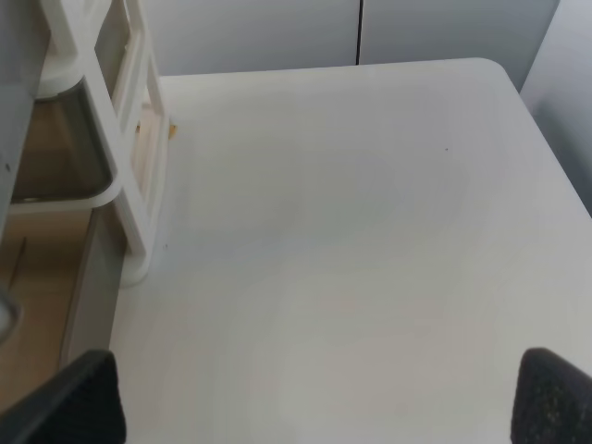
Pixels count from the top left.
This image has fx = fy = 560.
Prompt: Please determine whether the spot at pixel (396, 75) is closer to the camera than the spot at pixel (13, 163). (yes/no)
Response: No

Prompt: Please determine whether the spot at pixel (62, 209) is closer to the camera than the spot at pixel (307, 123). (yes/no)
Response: Yes

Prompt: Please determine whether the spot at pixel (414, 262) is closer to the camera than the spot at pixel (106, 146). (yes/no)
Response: No

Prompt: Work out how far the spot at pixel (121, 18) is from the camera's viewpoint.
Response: About 0.46 meters

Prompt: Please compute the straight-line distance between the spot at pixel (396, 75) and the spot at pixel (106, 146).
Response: About 0.37 meters

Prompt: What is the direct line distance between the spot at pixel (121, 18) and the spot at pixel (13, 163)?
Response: About 0.23 meters

